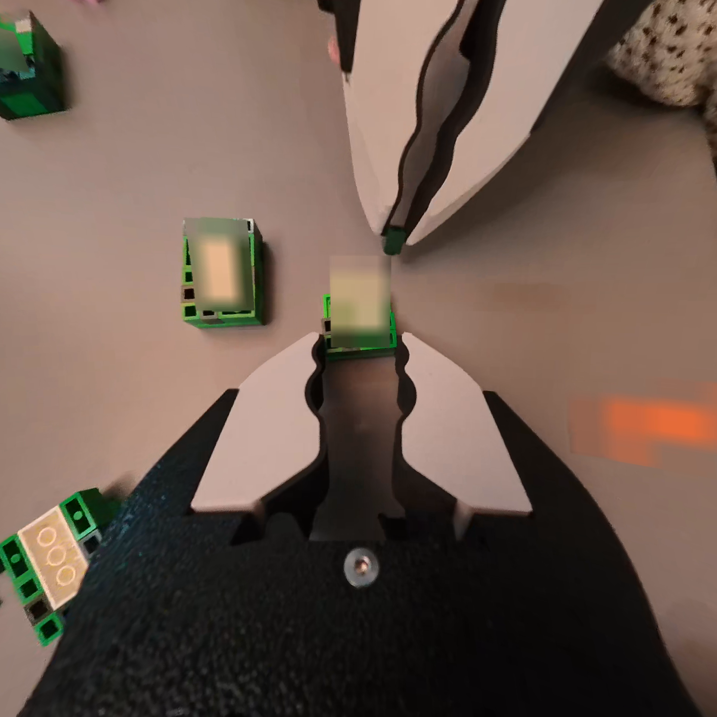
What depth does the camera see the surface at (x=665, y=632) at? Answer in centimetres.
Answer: 13.0 centimetres
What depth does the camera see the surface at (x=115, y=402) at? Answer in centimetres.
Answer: 14.0 centimetres
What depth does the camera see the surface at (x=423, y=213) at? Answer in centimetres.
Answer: 12.0 centimetres
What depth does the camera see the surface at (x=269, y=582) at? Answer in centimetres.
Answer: 4.8 centimetres
